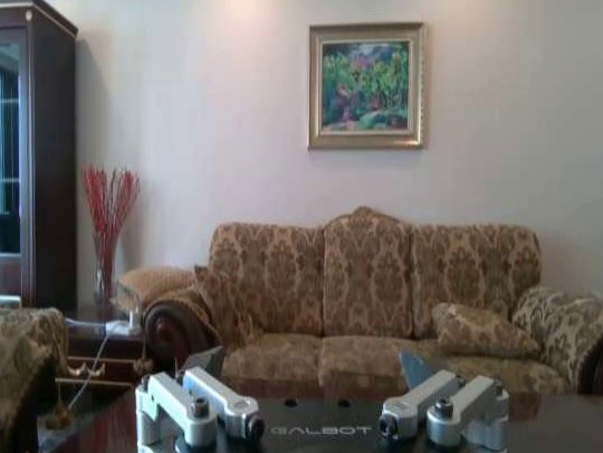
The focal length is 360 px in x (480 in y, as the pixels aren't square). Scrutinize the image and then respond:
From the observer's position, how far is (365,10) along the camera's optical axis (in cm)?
253.7

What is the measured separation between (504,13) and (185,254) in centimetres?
251.5

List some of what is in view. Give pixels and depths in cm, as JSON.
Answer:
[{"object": "table", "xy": [589, 445], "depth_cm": 87.8}]

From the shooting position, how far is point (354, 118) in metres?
2.539

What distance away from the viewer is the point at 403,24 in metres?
2.482

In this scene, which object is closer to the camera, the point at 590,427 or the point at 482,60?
the point at 590,427

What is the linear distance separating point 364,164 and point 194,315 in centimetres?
141.8

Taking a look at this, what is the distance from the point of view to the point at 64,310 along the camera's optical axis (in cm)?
247.8

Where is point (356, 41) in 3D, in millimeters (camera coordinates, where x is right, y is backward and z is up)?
(379, -2516, 948)

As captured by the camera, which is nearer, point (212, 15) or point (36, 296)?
point (36, 296)

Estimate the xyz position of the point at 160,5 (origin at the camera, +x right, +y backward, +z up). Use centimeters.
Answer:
(-104.7, -266.3, 122.7)

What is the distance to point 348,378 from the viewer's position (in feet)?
5.083

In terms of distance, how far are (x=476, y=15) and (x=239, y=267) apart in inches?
79.35

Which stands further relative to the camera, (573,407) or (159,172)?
(159,172)

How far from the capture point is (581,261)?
2.379 m

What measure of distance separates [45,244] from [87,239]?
13.19 inches

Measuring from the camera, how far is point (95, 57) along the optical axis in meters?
2.704

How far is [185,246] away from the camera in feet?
8.607
